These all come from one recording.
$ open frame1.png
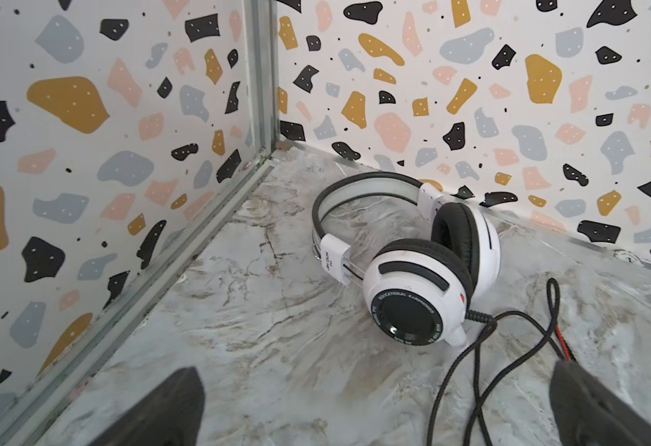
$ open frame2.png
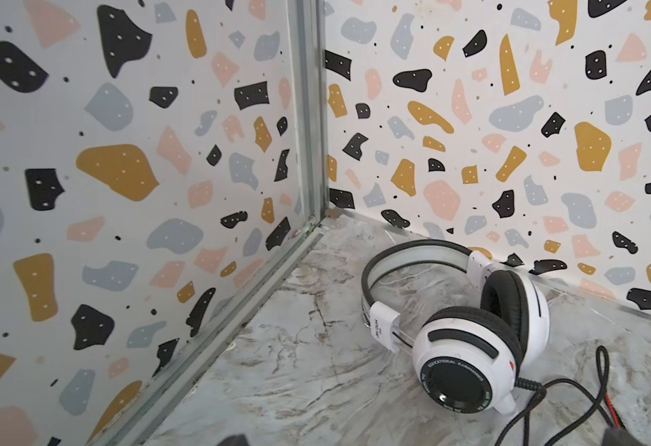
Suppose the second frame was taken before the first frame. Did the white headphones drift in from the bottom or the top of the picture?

the bottom

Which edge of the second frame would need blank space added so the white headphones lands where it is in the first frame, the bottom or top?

bottom

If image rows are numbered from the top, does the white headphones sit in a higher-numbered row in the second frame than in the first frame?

yes

